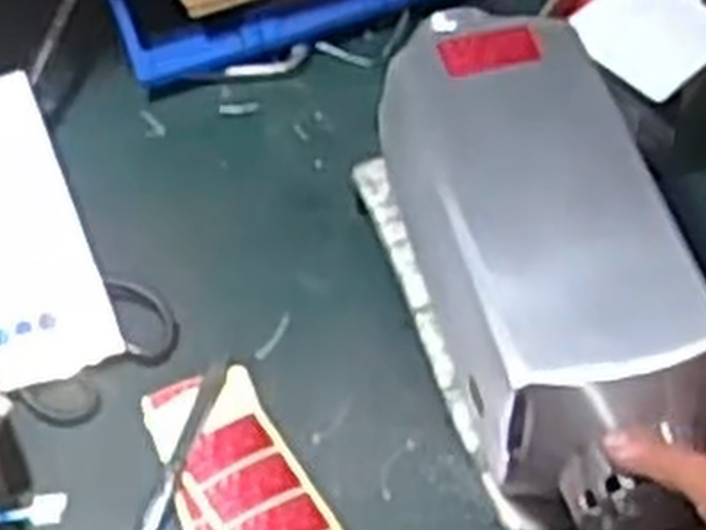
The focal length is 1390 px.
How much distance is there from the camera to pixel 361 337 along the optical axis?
104.1 centimetres

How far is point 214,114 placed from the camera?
120.3cm

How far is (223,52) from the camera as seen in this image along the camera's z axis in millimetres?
1200

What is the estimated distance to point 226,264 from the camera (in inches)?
42.79

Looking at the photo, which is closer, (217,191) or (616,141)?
(616,141)

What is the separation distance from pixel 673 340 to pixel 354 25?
0.52m

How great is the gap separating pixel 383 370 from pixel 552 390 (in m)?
0.25

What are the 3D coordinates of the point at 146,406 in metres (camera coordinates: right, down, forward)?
(-0.150, 0.103, 1.007)

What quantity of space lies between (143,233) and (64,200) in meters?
0.07

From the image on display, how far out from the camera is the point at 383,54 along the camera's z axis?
1.25m

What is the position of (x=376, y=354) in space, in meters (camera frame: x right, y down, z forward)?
(0.017, 0.066, 1.031)

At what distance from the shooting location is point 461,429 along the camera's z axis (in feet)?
3.03

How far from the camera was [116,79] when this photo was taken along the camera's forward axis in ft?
3.93

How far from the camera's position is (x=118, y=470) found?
3.206 ft

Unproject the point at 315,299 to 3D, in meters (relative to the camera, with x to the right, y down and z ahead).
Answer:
(-0.029, 0.027, 1.066)

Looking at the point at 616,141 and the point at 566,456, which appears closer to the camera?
the point at 566,456

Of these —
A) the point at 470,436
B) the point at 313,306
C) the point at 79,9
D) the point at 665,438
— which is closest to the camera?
the point at 665,438

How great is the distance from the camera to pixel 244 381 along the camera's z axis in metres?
1.01

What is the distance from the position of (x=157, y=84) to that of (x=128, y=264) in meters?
0.20

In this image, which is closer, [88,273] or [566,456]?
[566,456]

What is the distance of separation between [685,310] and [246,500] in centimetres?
32.3

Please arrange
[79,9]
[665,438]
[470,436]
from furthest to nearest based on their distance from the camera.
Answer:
[79,9]
[470,436]
[665,438]

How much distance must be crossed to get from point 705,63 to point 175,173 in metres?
0.43
